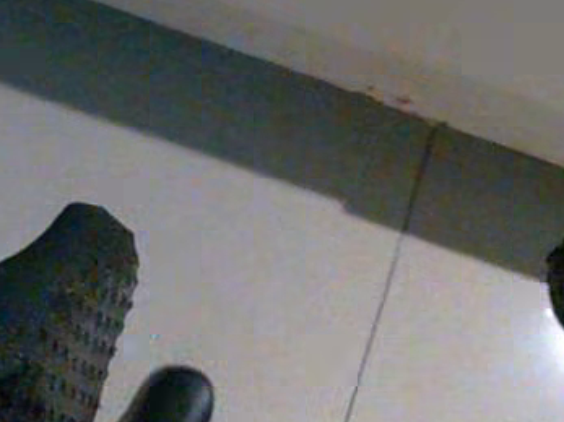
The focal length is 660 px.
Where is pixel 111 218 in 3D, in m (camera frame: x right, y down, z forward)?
(-0.025, 0.001, 0.096)

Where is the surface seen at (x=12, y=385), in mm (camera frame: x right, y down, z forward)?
(-26, 17, 63)

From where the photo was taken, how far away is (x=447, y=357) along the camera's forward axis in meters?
0.66

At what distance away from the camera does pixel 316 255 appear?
65.7cm

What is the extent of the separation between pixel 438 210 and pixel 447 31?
0.912ft

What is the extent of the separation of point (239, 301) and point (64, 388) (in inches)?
22.63

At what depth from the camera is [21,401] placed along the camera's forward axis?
0.211 ft

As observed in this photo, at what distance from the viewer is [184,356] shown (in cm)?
63.3

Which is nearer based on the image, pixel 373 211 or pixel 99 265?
pixel 99 265

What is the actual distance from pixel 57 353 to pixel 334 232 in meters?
0.59

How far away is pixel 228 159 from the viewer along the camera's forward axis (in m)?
0.66

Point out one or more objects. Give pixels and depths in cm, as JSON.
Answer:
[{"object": "tiled floor", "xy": [272, 237], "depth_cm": 65.5}]

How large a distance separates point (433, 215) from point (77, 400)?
61.9 cm

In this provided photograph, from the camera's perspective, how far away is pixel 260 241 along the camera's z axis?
2.144 ft

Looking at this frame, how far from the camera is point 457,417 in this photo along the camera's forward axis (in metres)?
0.65

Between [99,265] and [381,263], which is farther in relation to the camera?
[381,263]

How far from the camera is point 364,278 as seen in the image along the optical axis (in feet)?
2.16
